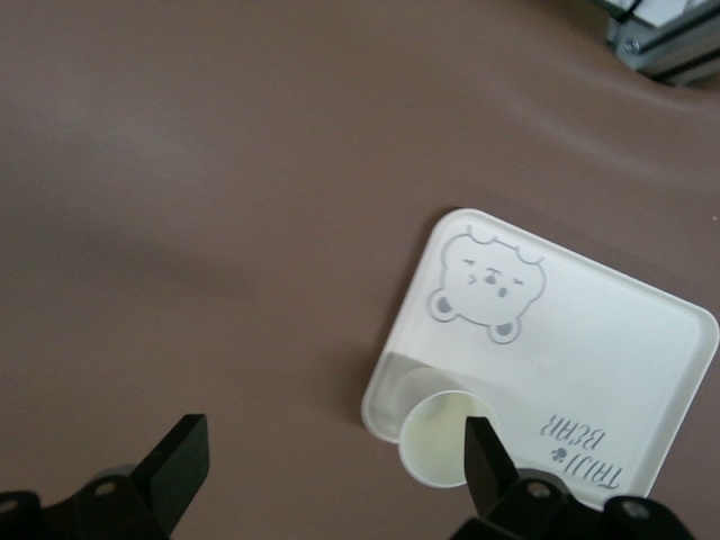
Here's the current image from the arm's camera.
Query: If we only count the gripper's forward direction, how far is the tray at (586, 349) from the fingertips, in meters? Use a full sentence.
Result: Ignoring sideways offset, the tray at (586, 349) is ahead of the fingertips along the approach axis by 0.25 meters.
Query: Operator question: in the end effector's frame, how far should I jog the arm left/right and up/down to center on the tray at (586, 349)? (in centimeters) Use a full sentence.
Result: The in-plane displacement from the gripper axis to the tray at (586, 349) amounts to 22 centimeters to the right and 3 centimeters down.
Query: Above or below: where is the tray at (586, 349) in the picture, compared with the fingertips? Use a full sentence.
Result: In the picture, the tray at (586, 349) is above the fingertips.
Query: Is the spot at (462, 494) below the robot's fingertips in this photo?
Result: Yes.
